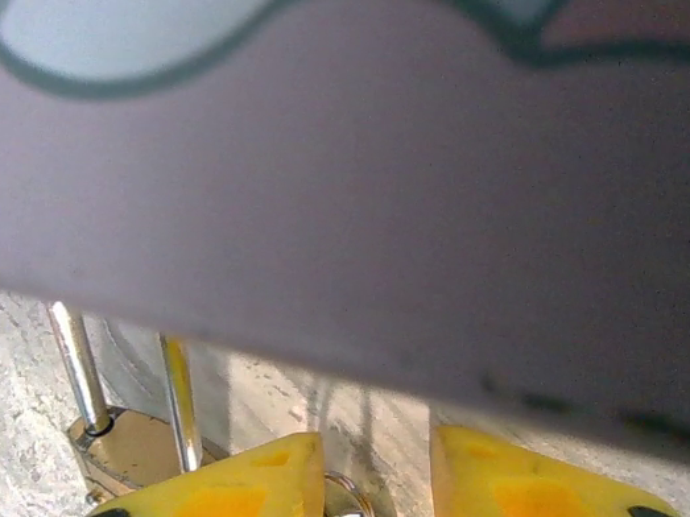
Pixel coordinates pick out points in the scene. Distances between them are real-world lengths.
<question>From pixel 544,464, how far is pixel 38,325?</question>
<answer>About 0.115m, straight-line.</answer>
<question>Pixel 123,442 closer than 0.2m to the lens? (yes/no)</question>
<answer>Yes.</answer>
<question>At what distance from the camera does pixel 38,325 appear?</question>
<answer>The camera is 0.125m from pixel 38,325.</answer>
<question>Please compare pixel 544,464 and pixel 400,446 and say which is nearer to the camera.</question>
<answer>Closer: pixel 544,464</answer>
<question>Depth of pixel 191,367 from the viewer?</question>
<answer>It's about 0.112m away.</answer>
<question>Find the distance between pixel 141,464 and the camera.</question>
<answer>It's roughly 0.092m from the lens.</answer>
